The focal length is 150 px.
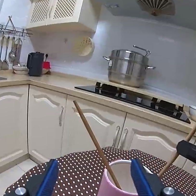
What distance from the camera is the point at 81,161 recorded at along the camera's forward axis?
375 mm

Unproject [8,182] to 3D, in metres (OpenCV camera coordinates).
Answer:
(-0.737, 0.655, 0.908)

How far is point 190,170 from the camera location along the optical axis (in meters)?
0.641

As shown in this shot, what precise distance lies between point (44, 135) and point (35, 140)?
6.13 inches

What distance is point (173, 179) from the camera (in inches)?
13.73

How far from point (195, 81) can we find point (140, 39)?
0.611 meters

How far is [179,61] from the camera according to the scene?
1.138 m

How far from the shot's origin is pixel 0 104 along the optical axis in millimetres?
917

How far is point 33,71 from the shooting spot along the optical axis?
132.2 centimetres

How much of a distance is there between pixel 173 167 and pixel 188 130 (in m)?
0.316

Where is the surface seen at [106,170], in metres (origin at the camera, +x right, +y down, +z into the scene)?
(0.014, 0.106, 0.203)

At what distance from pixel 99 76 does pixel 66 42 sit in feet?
1.964

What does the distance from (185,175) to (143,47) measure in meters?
1.148

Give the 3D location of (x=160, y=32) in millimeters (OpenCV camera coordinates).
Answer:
(557, -617, 1182)

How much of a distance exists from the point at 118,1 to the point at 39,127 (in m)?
1.225

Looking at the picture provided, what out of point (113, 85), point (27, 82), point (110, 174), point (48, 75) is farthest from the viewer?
point (48, 75)

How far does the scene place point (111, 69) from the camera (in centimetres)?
104.4

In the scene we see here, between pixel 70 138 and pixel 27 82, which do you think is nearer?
pixel 70 138

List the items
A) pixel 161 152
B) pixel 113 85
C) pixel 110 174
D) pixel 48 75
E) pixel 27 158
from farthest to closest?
pixel 48 75 → pixel 27 158 → pixel 113 85 → pixel 161 152 → pixel 110 174

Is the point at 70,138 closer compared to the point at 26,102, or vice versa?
the point at 70,138

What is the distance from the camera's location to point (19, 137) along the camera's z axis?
3.740 ft

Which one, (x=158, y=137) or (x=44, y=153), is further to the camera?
(x=44, y=153)

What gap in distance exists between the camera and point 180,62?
3.714 feet
